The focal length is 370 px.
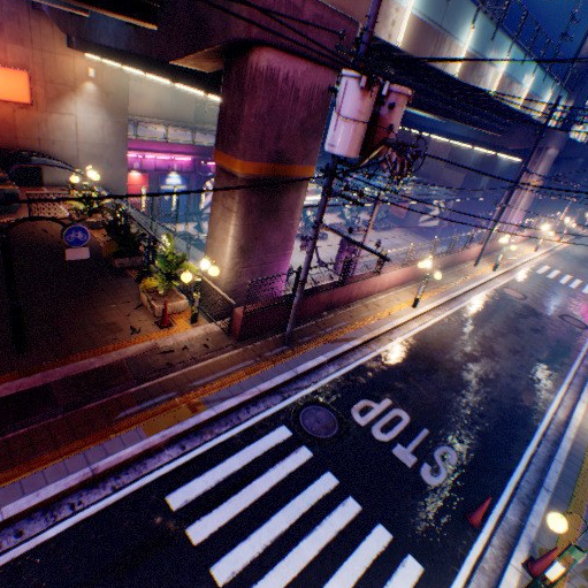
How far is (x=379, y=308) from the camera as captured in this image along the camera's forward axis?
51.1ft

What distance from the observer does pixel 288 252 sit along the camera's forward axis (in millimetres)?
13599

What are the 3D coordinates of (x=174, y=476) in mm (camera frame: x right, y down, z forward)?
(-2441, 3734, 7607)

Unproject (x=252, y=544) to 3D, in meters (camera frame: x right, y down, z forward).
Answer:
(-0.76, 4.60, 6.83)

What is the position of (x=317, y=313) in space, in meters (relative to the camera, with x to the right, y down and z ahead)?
(0.87, 0.73, 13.90)

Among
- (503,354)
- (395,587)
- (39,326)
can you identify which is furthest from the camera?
(503,354)

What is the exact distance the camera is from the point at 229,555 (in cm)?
660

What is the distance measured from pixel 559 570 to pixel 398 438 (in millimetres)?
3999

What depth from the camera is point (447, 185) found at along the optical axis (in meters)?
46.7

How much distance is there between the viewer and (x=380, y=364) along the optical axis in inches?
494

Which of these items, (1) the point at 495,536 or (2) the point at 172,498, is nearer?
(2) the point at 172,498

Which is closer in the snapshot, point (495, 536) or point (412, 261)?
point (495, 536)

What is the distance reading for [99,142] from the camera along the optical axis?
75.7 feet

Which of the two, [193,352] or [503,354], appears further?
[503,354]

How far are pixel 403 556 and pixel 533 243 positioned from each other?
34.8m

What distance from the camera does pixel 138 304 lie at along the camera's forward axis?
11.8 m

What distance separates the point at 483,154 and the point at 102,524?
52.5m

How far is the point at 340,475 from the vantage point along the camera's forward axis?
8472mm

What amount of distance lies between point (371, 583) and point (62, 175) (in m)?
21.1

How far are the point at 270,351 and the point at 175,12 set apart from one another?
9986 millimetres

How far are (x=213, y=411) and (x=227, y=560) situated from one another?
10.4ft

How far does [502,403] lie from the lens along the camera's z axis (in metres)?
12.2

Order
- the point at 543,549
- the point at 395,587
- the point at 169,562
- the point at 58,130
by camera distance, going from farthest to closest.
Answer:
the point at 58,130, the point at 543,549, the point at 395,587, the point at 169,562
